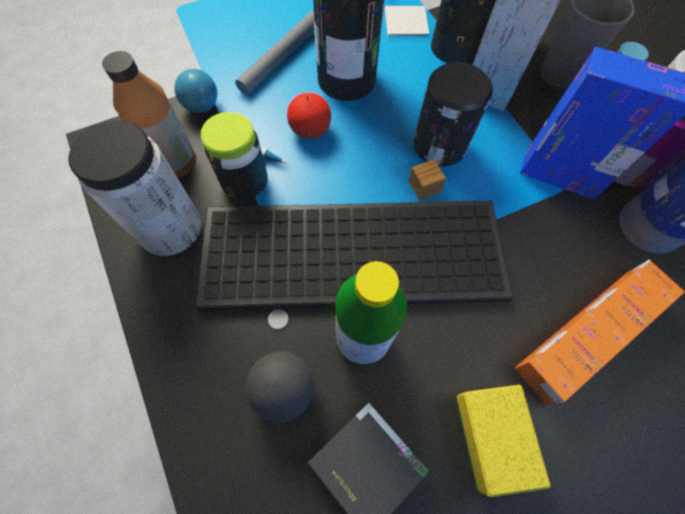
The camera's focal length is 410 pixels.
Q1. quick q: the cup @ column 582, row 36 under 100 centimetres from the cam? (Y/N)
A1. Y

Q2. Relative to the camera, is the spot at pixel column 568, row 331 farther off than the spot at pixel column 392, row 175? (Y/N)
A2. N

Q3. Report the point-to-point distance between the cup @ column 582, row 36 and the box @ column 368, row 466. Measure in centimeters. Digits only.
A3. 57.9

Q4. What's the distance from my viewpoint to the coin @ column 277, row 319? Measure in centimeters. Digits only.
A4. 46.1

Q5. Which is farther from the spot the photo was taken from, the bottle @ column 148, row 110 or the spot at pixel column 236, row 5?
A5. spot at pixel column 236, row 5

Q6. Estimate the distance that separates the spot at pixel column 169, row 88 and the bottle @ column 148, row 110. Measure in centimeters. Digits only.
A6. 114.7

